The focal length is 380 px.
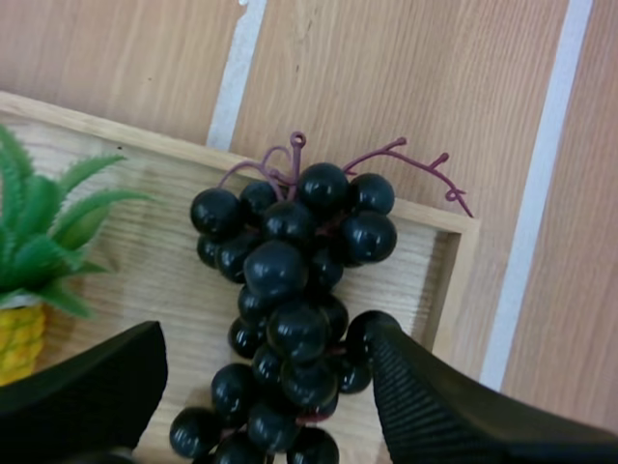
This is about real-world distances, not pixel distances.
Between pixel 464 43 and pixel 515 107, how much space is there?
4.1 cm

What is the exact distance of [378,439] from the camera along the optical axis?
0.183 meters

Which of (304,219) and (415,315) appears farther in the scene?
(415,315)

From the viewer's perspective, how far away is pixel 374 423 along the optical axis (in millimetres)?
183

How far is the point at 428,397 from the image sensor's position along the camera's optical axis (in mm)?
73

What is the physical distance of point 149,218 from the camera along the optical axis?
7.09 inches

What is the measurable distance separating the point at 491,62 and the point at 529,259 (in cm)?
10.3

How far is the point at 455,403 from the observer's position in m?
0.065

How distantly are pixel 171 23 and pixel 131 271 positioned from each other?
12.5 cm

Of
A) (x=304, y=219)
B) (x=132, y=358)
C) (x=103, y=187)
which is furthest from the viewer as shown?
(x=103, y=187)

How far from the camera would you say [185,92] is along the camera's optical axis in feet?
0.615

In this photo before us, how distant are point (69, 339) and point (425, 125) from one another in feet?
0.675

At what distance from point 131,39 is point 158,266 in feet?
0.379

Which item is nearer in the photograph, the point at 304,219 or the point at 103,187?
the point at 304,219

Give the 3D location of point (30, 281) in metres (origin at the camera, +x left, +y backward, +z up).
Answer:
(0.106, -0.140, -0.017)

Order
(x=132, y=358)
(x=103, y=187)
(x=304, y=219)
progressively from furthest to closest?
(x=103, y=187)
(x=304, y=219)
(x=132, y=358)

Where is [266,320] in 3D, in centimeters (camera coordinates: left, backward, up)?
(1.6, -13.5, -3.0)

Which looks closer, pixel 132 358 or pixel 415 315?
pixel 132 358

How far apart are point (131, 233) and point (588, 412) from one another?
9.82 inches

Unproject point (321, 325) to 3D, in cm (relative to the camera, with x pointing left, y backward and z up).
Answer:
(-0.3, -12.2, -2.9)

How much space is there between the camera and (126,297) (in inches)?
7.11

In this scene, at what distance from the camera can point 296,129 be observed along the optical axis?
0.188 meters

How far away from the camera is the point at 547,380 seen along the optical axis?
0.192m
